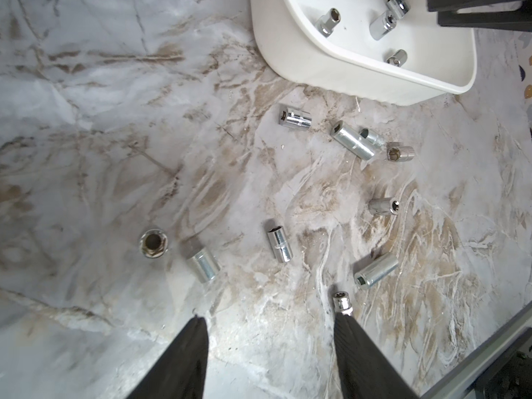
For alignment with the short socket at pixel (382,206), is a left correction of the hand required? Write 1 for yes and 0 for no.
0
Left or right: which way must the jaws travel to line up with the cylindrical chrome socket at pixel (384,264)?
right
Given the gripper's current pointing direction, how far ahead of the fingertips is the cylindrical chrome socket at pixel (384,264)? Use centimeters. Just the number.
12.1
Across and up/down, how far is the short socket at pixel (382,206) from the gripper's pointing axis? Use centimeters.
right: 10.9, down: 3.7
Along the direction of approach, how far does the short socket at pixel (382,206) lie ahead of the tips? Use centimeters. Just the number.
14.9
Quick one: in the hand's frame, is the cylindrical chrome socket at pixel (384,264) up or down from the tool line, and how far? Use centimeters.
down: 8.2
